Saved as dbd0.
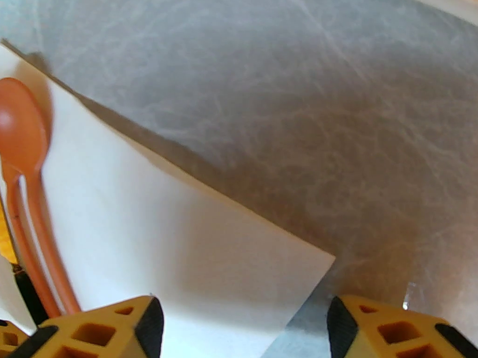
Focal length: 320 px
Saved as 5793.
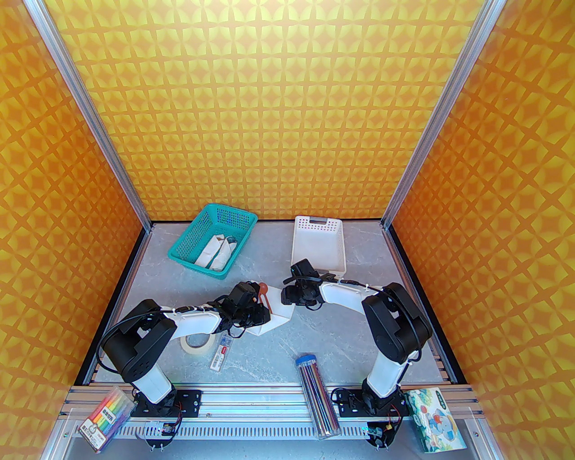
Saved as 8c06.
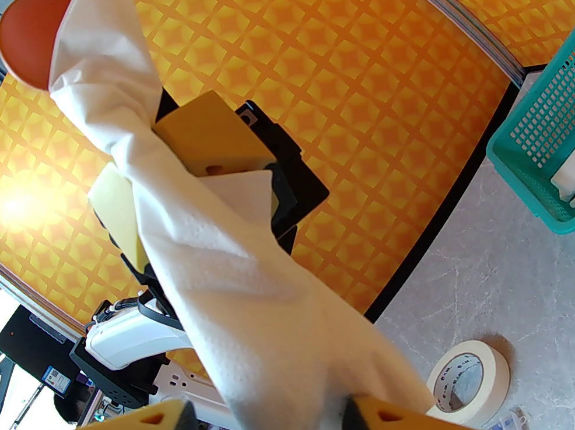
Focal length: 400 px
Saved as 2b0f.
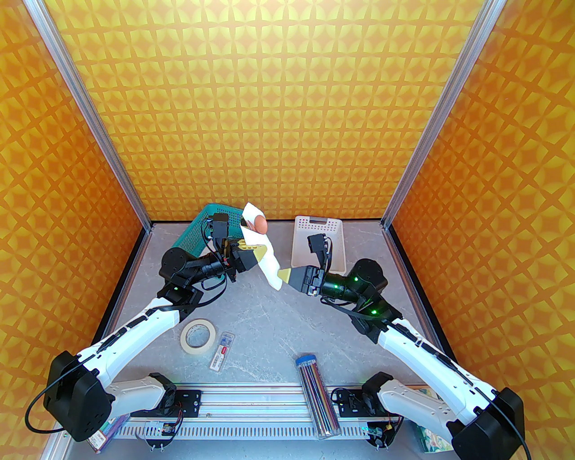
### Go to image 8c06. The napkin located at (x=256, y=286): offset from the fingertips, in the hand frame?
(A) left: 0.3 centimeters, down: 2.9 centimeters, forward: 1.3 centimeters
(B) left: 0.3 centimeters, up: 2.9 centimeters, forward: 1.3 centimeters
B

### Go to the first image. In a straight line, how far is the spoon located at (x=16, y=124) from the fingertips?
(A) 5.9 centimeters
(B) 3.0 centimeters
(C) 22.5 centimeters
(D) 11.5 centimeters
D

